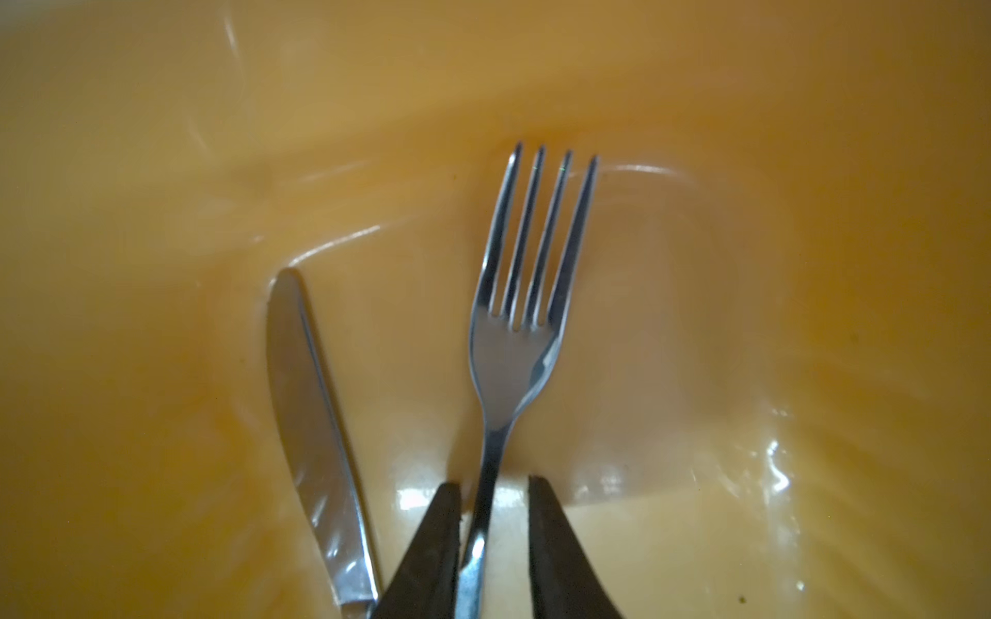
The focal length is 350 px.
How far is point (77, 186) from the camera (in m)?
0.085
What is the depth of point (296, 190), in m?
0.086
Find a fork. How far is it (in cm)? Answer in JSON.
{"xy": [511, 355], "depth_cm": 8.6}
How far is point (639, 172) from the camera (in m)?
0.080
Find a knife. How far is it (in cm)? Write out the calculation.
Position in the image: (315, 445)
Endpoints: (284, 451), (343, 436)
Span in pixels = sqrt((343 - 284)**2 + (451 - 436)**2) = 61 px
True span ~ 1.8 cm
Depth = focal length * true span / span in pixels = 350 * 1.8 / 61 = 10.3 cm
